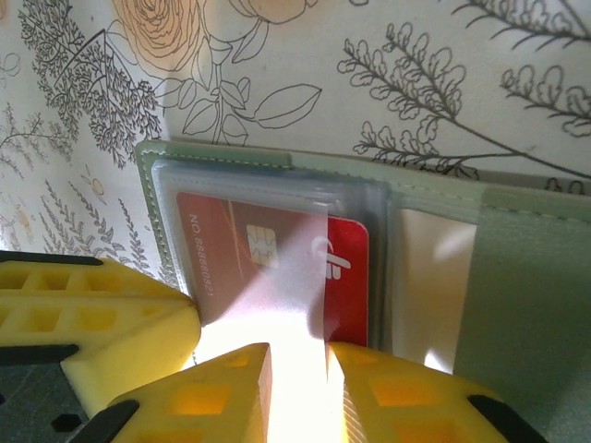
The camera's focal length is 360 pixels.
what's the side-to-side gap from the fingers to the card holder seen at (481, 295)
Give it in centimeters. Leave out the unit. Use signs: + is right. +3.5
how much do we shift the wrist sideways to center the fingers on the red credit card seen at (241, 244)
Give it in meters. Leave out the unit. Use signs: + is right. -0.016
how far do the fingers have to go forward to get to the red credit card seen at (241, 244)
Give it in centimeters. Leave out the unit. 1.4
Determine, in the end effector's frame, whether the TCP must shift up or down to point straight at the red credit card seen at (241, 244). up
